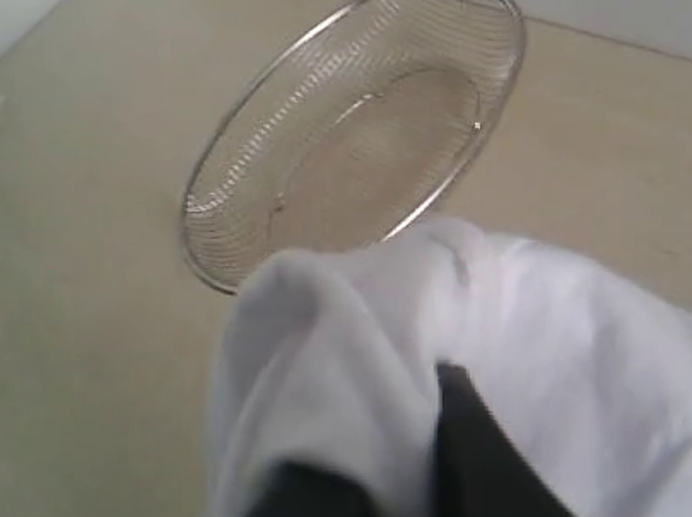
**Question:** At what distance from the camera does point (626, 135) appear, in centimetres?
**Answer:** 58.1 centimetres

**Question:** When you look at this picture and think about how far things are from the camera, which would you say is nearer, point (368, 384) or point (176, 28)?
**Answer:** point (368, 384)

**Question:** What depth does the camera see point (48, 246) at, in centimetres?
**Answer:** 76.7 centimetres

